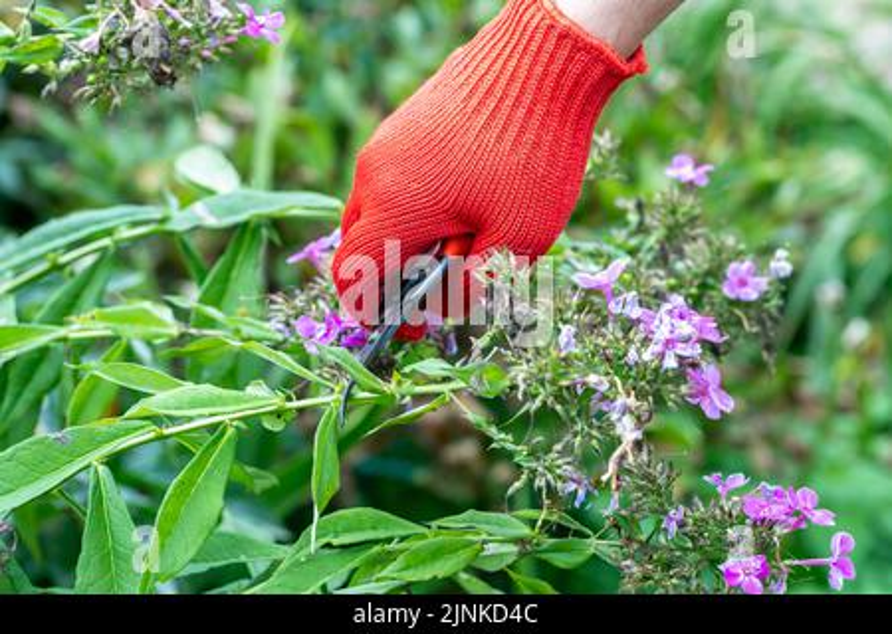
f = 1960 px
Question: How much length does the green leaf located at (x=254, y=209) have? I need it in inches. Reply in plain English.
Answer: Tip to tip, the green leaf located at (x=254, y=209) measures about 3.8 inches.

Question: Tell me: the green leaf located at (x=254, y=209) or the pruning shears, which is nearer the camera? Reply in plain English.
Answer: In the comparison between the green leaf located at (x=254, y=209) and the pruning shears, the closer to the camera is the pruning shears.

